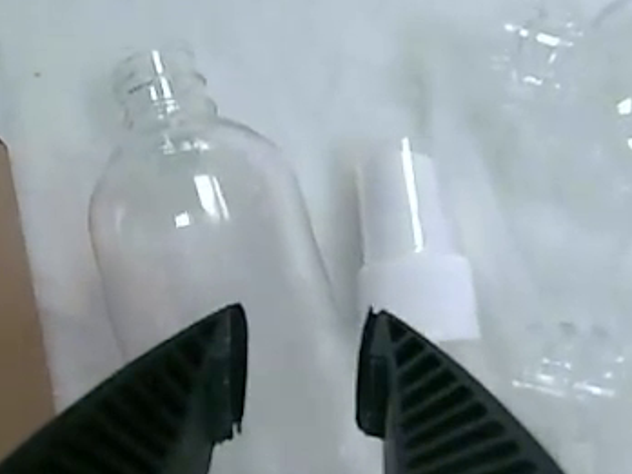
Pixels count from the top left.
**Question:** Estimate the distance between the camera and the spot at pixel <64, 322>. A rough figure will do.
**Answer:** About 18cm

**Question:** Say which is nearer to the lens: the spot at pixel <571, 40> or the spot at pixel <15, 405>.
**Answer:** The spot at pixel <15, 405>

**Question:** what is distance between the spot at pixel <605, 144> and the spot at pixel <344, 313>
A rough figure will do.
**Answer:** About 6cm

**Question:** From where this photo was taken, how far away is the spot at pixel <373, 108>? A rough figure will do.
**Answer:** About 18cm

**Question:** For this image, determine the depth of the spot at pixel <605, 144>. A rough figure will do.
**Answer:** About 17cm

